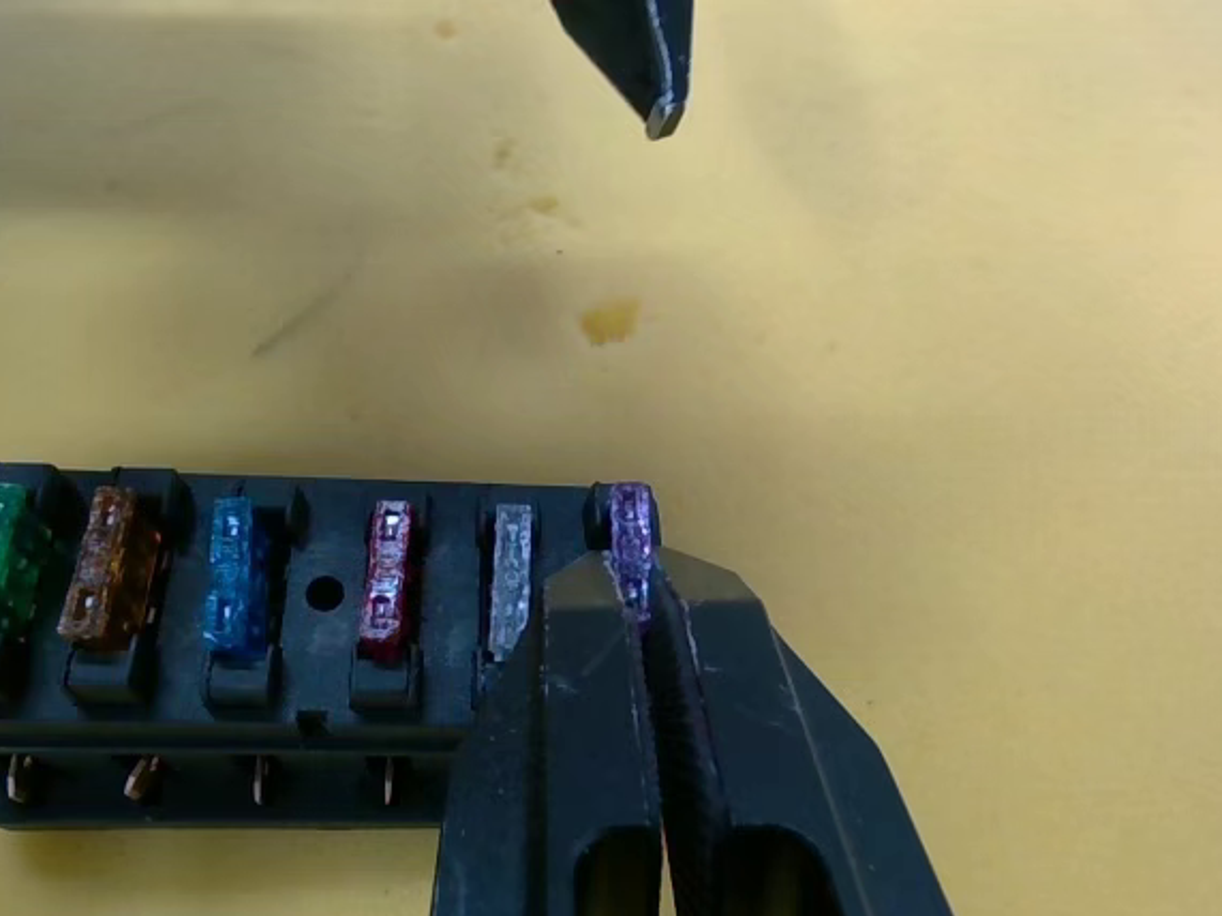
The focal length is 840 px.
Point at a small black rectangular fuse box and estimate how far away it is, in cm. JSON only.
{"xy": [144, 726], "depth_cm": 9.6}
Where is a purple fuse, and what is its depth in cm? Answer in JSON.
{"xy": [630, 497], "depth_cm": 10.8}
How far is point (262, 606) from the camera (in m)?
0.101
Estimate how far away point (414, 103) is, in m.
0.192
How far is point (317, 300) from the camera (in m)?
0.164
